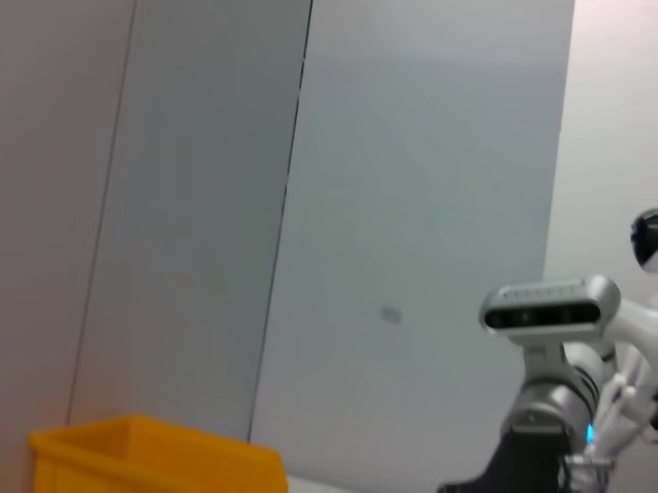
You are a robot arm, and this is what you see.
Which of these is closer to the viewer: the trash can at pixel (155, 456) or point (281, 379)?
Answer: the trash can at pixel (155, 456)
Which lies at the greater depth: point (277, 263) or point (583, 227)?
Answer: point (583, 227)
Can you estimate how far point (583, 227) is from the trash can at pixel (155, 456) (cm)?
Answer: 237.3 centimetres
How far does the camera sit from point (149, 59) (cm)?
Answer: 66.5 centimetres
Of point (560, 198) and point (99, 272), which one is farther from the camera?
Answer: point (560, 198)
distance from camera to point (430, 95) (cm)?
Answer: 94.8 centimetres
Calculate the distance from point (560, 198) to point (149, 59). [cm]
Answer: 230.7 centimetres
